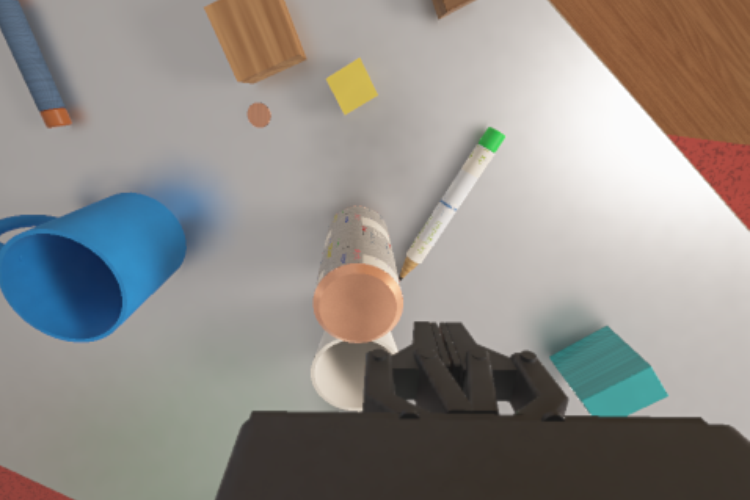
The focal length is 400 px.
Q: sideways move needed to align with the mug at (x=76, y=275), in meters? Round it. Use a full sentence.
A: For the fingers to line up with the mug at (x=76, y=275), the hand should shift 0.26 meters to the left.
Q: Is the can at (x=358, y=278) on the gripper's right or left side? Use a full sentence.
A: Aligning the TCP with the can at (x=358, y=278) requires a shift to the left.
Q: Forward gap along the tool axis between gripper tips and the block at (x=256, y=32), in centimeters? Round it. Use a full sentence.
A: Counting only the direction the gripper points, the block at (x=256, y=32) is ahead of the jaw tips by 16 centimeters.
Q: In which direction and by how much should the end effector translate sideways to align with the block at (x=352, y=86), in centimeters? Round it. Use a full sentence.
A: The left-right offset of the block at (x=352, y=86) with respect to the end effector is 3 centimeters to the left.
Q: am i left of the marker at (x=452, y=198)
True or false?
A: True
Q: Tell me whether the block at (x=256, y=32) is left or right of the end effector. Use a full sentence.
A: Relative to the end effector, the block at (x=256, y=32) falls on the left.
